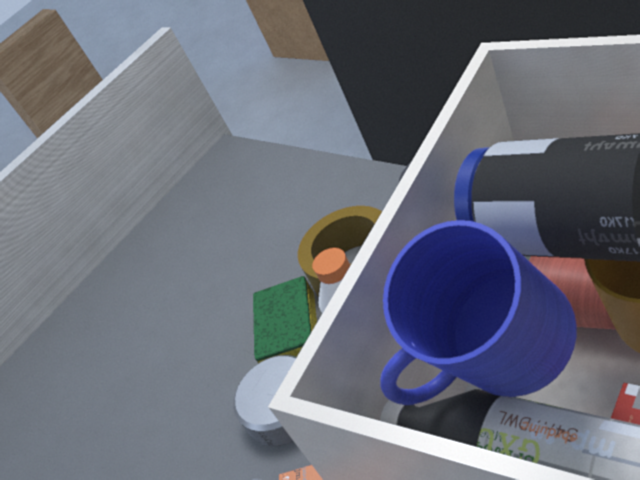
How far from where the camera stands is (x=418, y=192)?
1.946 ft

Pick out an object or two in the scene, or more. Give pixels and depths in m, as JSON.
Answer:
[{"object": "mug", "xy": [466, 308], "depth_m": 0.541}, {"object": "jar", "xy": [557, 195], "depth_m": 0.509}]

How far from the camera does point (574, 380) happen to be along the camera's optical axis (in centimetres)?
66.5

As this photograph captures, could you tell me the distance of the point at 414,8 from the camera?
1.14 m

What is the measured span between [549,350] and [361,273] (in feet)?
0.45

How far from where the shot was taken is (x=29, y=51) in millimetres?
3169

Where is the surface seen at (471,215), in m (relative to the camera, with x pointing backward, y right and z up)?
(-0.561, 0.109, 0.018)

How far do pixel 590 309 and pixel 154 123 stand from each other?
2.193 ft

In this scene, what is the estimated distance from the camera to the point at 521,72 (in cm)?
67.1

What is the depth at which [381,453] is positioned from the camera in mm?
453

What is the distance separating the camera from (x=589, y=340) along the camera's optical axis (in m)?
0.69

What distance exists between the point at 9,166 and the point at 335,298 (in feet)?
1.96

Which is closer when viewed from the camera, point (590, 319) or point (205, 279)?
point (590, 319)

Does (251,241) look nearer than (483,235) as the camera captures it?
No

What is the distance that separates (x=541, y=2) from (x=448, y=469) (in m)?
0.75

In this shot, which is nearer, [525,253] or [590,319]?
[525,253]

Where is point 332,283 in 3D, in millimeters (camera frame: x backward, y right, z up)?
(-664, 11, -37)

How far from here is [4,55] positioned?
309.7 centimetres
